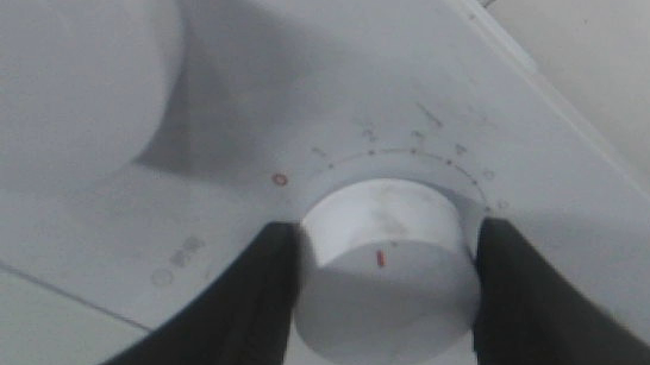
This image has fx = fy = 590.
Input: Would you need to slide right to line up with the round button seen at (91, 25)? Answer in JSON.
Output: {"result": false}
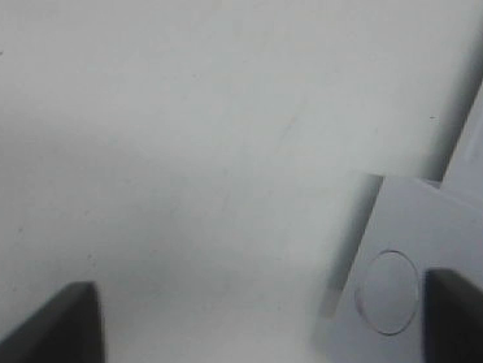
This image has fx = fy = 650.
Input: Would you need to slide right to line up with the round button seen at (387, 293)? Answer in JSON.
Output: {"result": true}
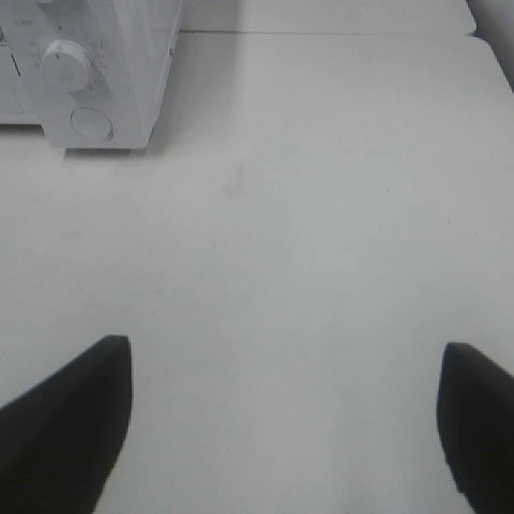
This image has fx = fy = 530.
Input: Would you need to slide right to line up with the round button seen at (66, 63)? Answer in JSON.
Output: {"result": false}
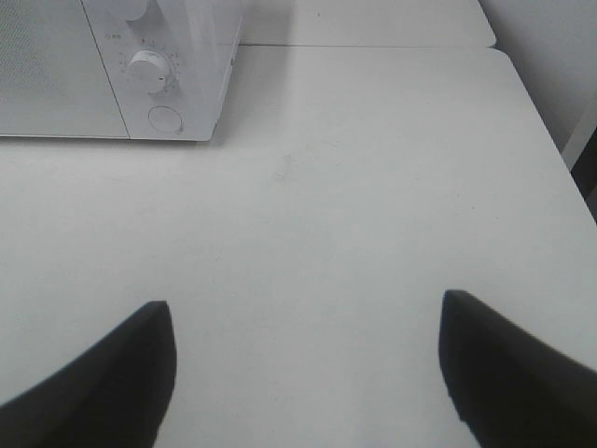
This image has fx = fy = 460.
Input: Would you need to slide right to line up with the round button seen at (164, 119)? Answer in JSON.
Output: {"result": false}
